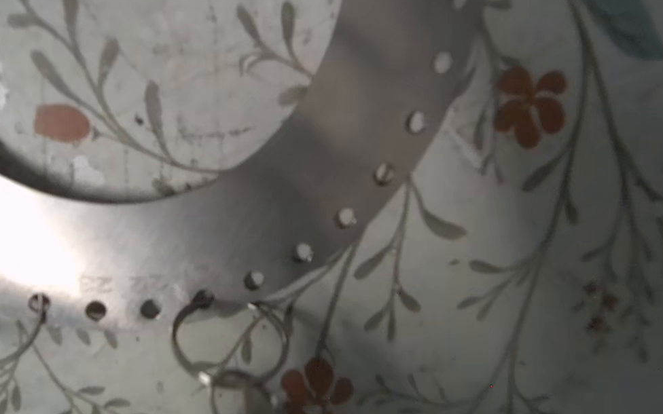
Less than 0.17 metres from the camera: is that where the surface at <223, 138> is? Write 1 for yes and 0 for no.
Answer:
1
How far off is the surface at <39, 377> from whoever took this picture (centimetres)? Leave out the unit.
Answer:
9
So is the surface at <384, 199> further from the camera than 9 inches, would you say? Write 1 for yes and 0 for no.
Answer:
0
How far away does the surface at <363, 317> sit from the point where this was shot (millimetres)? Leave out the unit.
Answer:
107
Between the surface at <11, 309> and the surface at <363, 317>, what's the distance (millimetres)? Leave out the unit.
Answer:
78
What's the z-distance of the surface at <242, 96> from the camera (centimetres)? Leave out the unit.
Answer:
9
